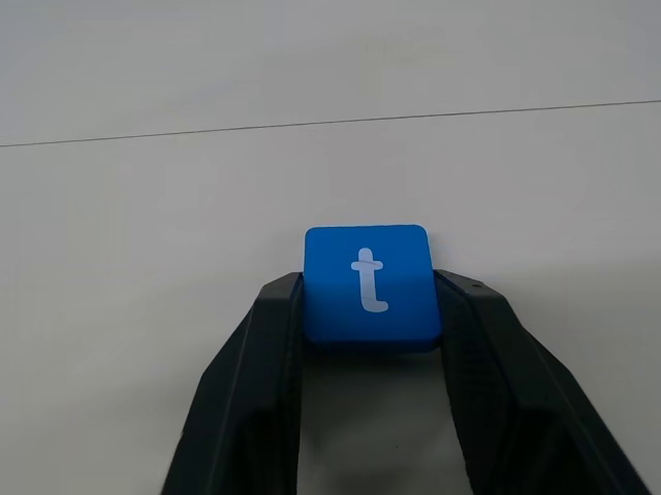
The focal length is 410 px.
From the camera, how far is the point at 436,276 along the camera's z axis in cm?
9.5

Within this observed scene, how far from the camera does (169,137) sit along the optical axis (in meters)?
0.147

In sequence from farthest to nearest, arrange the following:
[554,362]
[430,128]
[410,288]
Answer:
[430,128] → [410,288] → [554,362]

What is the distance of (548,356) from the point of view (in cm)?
6.5

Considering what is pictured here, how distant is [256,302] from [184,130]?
0.097m

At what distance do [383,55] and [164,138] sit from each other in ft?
0.310

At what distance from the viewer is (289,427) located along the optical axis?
0.215ft

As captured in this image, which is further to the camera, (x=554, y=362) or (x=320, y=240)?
(x=320, y=240)

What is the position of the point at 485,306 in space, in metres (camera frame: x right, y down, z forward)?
(0.029, 0.011, 0.073)

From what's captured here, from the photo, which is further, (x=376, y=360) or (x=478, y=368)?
(x=376, y=360)

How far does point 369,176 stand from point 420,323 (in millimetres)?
61

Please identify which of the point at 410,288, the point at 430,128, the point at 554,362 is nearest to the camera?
the point at 554,362

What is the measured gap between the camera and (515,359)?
0.206 feet

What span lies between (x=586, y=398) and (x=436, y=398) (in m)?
0.038

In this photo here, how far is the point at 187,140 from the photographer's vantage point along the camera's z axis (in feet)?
0.480

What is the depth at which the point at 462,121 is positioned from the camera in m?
0.146

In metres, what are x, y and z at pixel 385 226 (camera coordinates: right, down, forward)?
(0.015, -0.005, 0.100)

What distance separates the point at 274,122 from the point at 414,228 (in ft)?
0.252

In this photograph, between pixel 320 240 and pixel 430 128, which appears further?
pixel 430 128

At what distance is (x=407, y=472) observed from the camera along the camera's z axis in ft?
0.270

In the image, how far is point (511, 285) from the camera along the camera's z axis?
0.354ft

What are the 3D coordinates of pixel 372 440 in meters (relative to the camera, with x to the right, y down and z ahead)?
(0.010, 0.042, 0.087)
